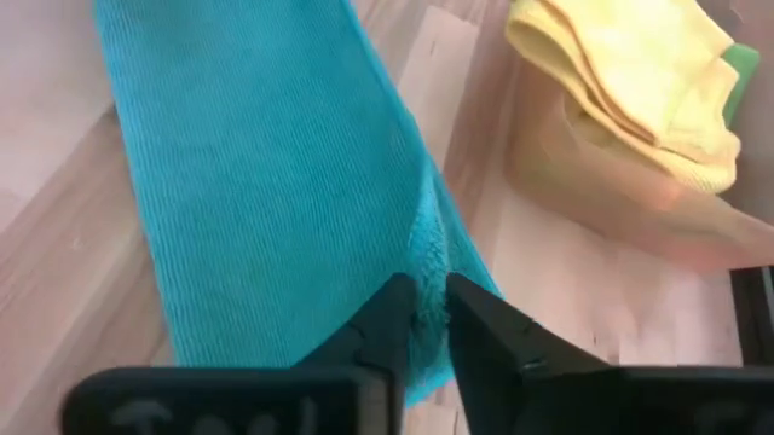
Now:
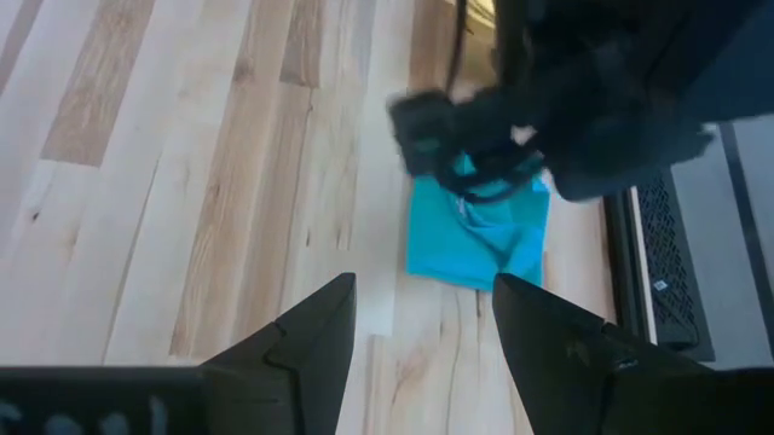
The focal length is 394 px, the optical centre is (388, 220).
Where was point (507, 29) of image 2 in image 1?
moved
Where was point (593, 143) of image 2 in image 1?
moved
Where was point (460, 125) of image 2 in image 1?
moved
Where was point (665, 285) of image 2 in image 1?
out of view
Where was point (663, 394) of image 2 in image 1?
on the gripper
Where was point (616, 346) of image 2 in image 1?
on the gripper
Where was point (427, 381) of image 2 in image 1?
out of view
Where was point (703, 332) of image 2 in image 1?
out of view
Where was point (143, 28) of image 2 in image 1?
out of view
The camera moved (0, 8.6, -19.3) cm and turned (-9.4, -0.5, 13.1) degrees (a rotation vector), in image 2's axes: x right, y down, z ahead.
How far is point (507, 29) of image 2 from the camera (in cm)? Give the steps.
In image 1: it moved, so can't triangulate
Depth ≈ 17.9 cm
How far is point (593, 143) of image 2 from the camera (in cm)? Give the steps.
In image 1: it moved, so can't triangulate
Depth ≈ 16.3 cm
